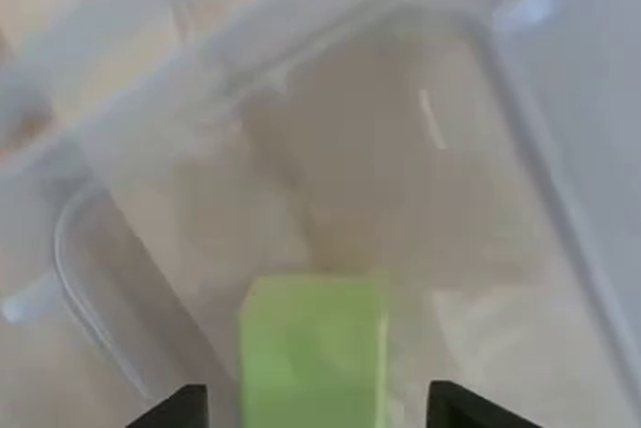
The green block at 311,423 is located 0.019 meters from the end effector's fingertips.
